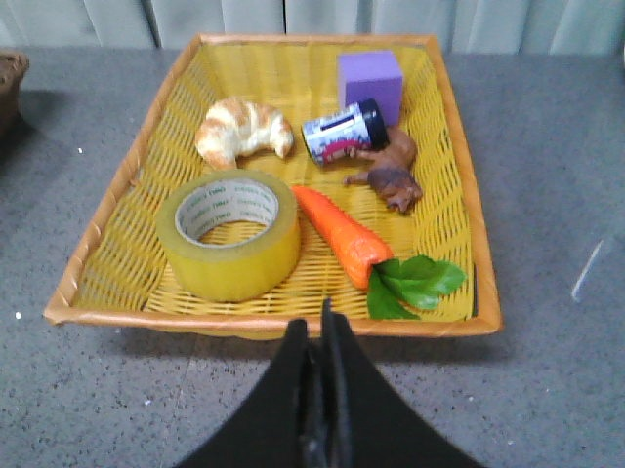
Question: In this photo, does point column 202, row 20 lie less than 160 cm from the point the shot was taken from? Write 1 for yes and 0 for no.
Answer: 1

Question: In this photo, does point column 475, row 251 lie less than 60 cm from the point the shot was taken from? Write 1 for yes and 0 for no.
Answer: 1

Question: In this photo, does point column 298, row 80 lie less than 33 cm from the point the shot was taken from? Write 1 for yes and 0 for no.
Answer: 0

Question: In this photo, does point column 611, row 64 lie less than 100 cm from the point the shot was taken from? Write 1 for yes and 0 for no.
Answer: 1

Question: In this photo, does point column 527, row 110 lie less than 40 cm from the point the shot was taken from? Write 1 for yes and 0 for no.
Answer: 0

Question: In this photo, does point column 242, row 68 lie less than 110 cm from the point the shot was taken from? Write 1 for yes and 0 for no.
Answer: 1

